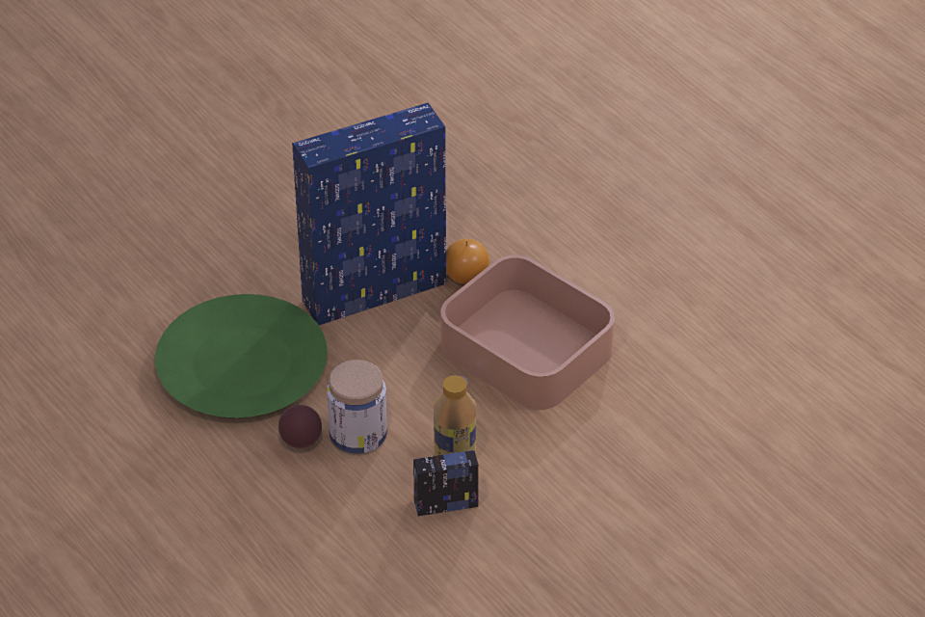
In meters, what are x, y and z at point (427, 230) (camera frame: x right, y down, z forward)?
(-0.048, -0.106, 3.175)

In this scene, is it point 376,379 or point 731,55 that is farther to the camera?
point 731,55

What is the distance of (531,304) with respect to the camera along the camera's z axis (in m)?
3.232

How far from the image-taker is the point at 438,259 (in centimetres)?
322.4

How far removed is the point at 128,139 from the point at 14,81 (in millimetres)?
231

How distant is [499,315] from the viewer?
3216 mm

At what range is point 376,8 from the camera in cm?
371.0

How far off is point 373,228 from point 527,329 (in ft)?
0.850

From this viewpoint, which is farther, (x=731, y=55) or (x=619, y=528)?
(x=731, y=55)

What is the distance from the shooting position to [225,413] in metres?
3.067

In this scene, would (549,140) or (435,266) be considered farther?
(549,140)

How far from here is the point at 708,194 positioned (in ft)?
11.150

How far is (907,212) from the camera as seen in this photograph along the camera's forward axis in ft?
11.062

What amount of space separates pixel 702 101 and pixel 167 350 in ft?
3.076

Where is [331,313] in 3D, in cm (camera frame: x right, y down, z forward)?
(-17.9, 0.7, 320.1)

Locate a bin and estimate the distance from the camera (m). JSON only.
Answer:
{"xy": [527, 332], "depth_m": 3.193}

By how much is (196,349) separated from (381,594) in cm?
49.1

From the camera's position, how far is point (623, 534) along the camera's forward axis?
294.4cm
